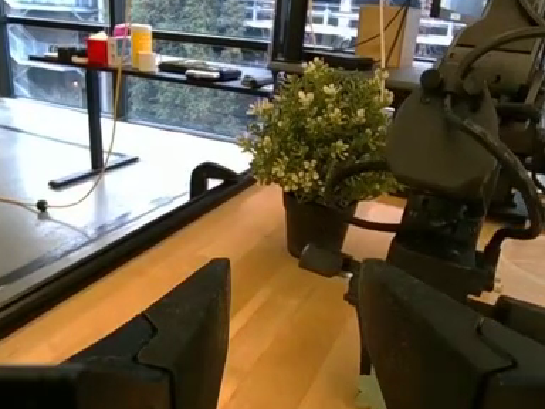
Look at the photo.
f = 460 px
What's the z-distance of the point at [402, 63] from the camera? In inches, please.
49.2 in.
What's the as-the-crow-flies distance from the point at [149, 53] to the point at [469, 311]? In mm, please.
2491 mm.
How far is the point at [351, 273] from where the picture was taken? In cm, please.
35.7 cm.
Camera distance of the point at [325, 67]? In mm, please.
473 mm.
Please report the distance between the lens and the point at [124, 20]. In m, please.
3.927 m.
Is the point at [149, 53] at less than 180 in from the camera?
Yes.
